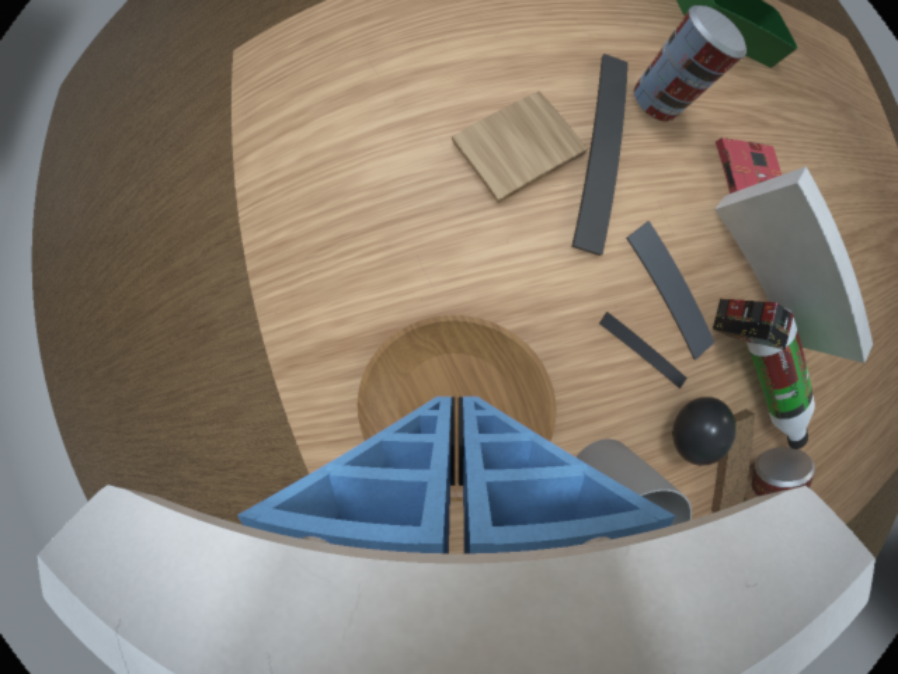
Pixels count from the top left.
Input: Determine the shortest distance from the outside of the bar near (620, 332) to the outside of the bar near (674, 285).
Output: 1.9 cm
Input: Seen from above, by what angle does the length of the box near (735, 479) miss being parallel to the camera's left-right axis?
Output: 77 deg
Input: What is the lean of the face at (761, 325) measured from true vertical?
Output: 0 deg
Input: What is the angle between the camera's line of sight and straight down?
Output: 10 deg
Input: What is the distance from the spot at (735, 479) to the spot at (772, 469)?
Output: 4.9 cm
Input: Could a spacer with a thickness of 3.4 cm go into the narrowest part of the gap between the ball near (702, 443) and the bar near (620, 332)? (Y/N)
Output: N
